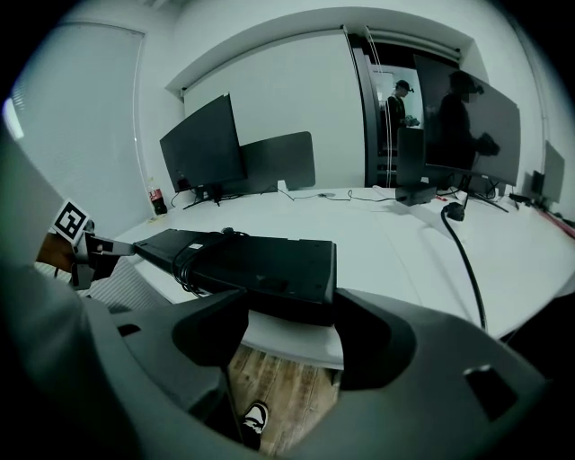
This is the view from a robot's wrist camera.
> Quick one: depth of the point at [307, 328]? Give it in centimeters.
10.7
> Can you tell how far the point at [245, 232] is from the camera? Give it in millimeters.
299
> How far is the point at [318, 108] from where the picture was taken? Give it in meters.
0.586
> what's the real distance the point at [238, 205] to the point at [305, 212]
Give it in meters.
0.312
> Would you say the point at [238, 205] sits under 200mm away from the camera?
No.
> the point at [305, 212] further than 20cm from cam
Yes.
